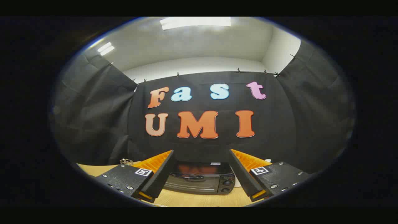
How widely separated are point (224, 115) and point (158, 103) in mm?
707

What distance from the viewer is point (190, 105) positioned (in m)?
0.93

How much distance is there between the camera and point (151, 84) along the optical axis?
1.14m

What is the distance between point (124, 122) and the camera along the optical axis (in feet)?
3.16

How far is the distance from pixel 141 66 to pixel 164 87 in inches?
91.54

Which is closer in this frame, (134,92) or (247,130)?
(247,130)

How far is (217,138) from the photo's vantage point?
2.588 feet

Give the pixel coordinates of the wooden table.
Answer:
(192, 199)

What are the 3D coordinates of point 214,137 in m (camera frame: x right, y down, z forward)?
(0.102, 0.223, 0.794)

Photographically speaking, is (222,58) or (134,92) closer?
(134,92)

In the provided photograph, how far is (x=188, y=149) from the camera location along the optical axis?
0.80 metres

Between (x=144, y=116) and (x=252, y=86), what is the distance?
1.23m

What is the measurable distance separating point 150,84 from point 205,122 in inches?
36.90

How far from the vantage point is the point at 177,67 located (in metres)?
2.21

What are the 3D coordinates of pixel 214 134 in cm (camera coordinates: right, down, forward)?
(10.2, 18.9, 80.3)

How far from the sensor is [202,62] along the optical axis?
224.2cm

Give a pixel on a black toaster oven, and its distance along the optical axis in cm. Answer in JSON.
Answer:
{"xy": [199, 179], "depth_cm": 36.4}

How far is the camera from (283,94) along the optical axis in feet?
2.62

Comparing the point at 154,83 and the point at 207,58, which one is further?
the point at 207,58
